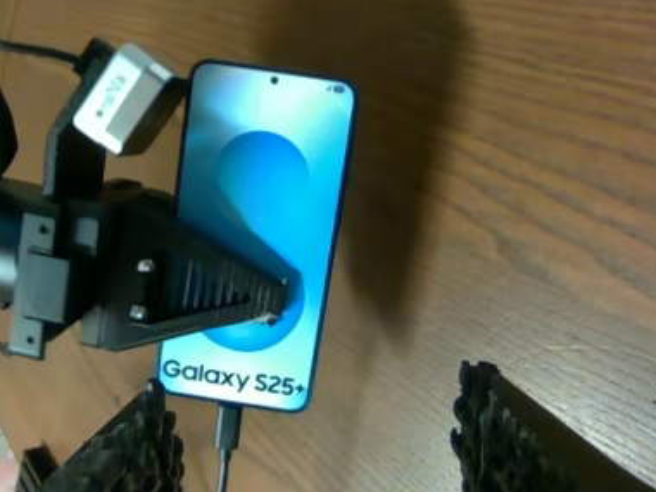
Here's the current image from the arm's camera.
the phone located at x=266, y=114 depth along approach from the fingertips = 166 millimetres
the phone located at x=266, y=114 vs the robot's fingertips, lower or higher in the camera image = higher
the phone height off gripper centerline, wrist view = 13 millimetres up
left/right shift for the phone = 15 millimetres to the left
